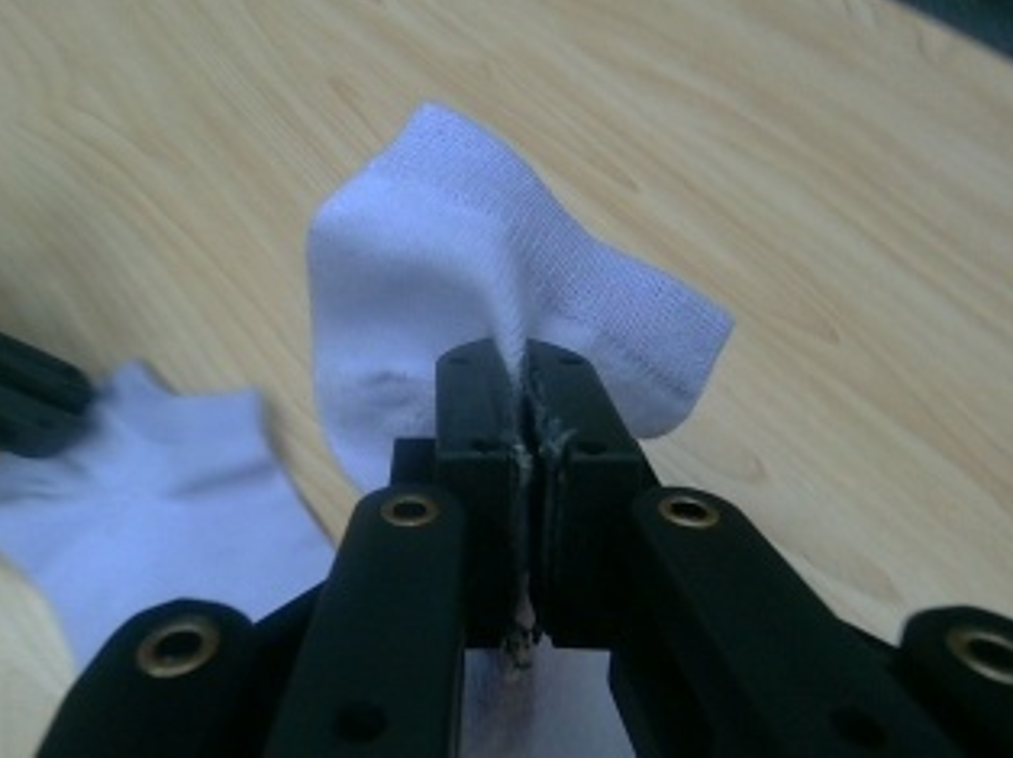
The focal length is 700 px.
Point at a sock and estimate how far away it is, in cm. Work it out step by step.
Location: (156, 517)
Edges: (40, 585), (268, 445)
Apparent span = √((268 - 40)² + (585 - 445)²) = 268 px
True span ≈ 8.4 cm
Depth = focal length × true span / apparent span = 700 × 8.4 / 268 = 21.9 cm
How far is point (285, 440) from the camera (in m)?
0.243
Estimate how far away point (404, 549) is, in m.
0.066
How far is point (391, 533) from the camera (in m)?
0.068
